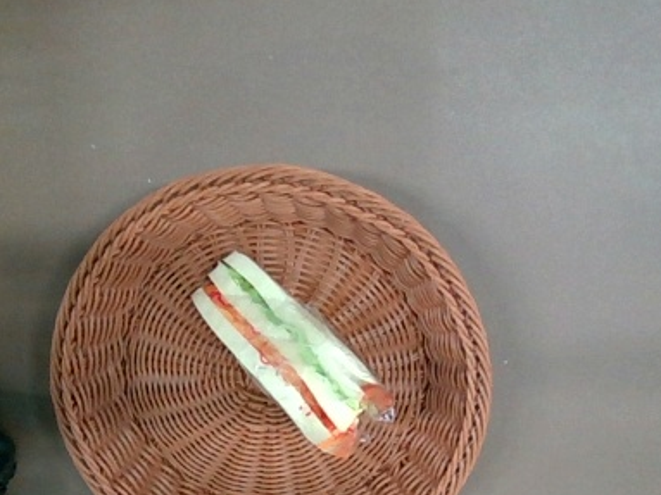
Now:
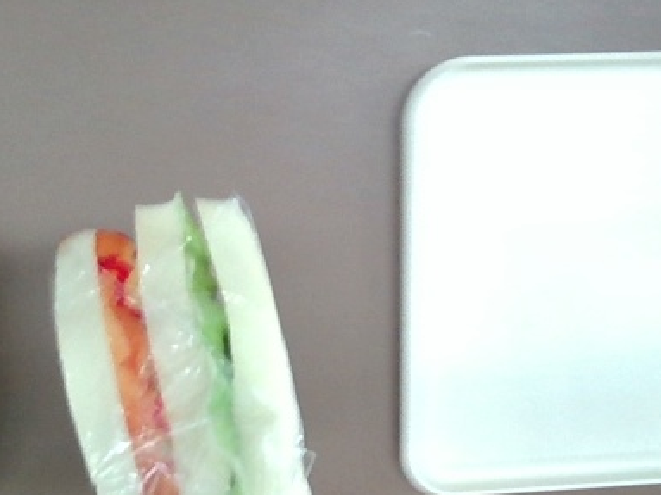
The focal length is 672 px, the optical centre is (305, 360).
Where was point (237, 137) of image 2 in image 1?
out of view
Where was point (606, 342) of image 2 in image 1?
out of view
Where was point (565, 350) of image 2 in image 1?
out of view
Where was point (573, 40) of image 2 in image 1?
out of view
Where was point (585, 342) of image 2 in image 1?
out of view
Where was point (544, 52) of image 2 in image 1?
out of view
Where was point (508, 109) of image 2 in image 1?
out of view
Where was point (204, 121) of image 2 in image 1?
out of view
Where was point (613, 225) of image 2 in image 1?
out of view
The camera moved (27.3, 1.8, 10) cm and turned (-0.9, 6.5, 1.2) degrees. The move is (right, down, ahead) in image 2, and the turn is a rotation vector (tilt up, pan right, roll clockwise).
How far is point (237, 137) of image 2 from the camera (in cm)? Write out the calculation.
Match in image 1: out of view, so can't triangulate
Estimated depth ≈ 37.1 cm
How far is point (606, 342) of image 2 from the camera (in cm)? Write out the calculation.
Match in image 1: out of view, so can't triangulate
Estimated depth ≈ 41.9 cm
